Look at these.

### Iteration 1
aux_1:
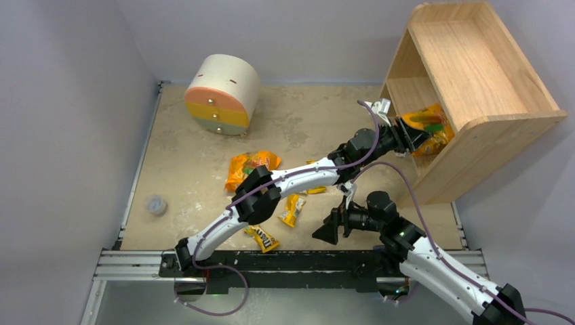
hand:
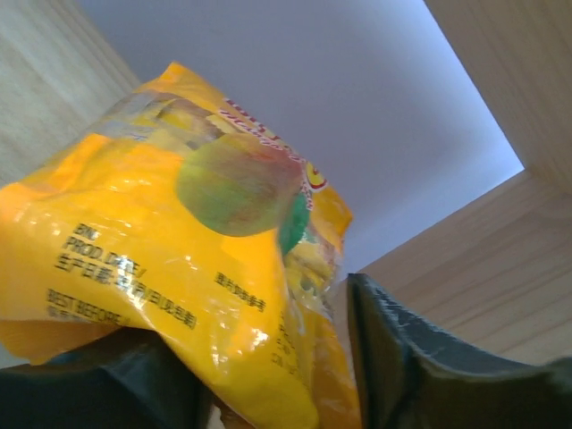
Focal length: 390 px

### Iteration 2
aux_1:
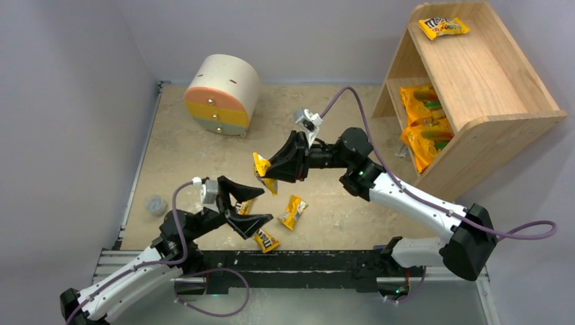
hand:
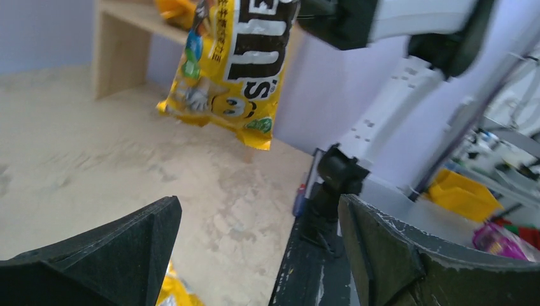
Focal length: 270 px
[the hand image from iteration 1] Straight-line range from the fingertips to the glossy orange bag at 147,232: 70 millimeters.
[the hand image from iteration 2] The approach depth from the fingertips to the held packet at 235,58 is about 16 millimeters.
